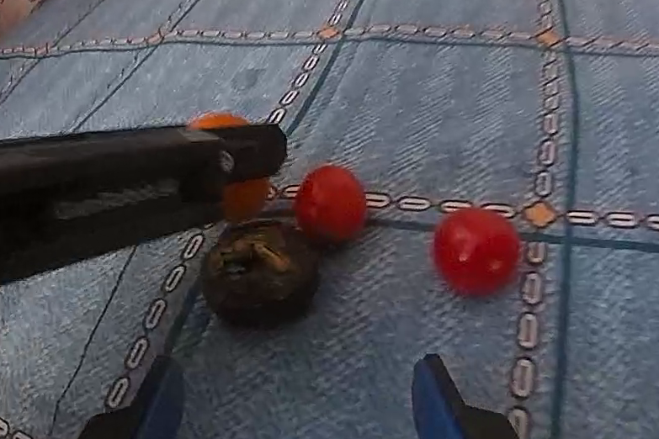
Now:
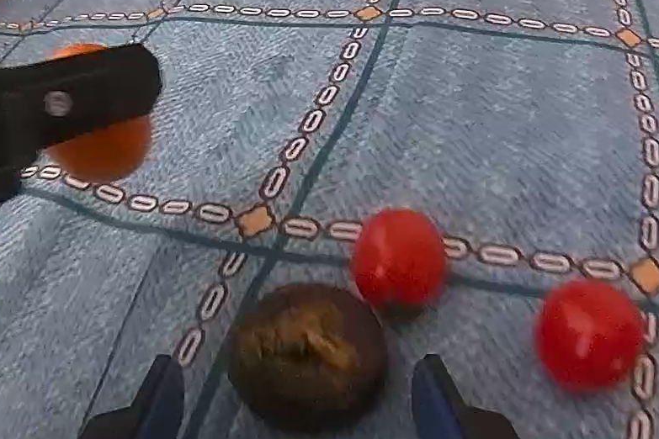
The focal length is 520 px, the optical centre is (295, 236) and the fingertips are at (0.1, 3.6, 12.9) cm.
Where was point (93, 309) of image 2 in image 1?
[100, 259]
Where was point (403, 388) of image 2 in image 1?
[334, 300]
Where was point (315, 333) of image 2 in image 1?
[261, 244]
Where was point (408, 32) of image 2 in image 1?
[359, 46]
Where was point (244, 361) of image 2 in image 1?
[211, 275]
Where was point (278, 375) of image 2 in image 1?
[234, 281]
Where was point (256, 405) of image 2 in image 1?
[221, 311]
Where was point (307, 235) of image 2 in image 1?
[267, 197]
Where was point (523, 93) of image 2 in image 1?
[447, 87]
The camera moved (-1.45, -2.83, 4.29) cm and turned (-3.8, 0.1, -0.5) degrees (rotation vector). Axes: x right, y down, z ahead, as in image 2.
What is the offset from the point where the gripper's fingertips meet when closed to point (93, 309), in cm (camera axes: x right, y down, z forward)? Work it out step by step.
Match in image 1: (100, 259)
Lens distortion: small
Without the rotation = (100, 259) rotated by (3.8, -0.1, 0.5) degrees = (99, 223)
Parallax in y = 223 − 309 = -86 px
Pixels from centre = 223 − 236 = -13 px
Depth = (focal length × move down − pixels from centre × move ahead) / parallax = (520 × (-2.83) − (-13) × 4.29) / (-86) = (-1471.6 − (-55.77)) / (-86) = -1415.83 / (-86) = 16.5 cm
Right of the camera ≈ -6.8 cm
Down from the camera ≈ 2.4 cm
Offset = (right, down, depth) − fingertips = (-6.8, 2.4, 16.5) − (0.1, 3.6, 12.9) = (-6.9, -1.2, 3.6) cm
Between the fingers? no
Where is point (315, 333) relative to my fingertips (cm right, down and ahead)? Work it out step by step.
Match in image 1: (261, 244)
Lens distortion: small
Without the rotation = (261, 244) rotated by (3.8, -0.1, 0.5) degrees = (260, 209)
Parallax in y = 209 − 333 = -124 px
Pixels from centre = 209 − 236 = -27 px
Depth = (focal length × move down − pixels from centre × move ahead) / parallax = (520 × (-2.83) − (-27) × 4.29) / (-124) = (-1471.6 − (-115.83)) / (-124) = -1355.77 / (-124) = 10.9 cm
Right of the camera = (x − centre x) × depth / focal length = (315 − 295) × 10.9 / 520 = 0.4 cm
Down from the camera = (y − centre y) × depth / focal length = (333 − 236) × 10.9 / 520 = 2.0 cm
Offset = (right, down, depth) − fingertips = (0.4, 2.0, 10.9) − (0.1, 3.6, 12.9) = (0.3, -1.6, -2.0) cm
Between the fingers? no
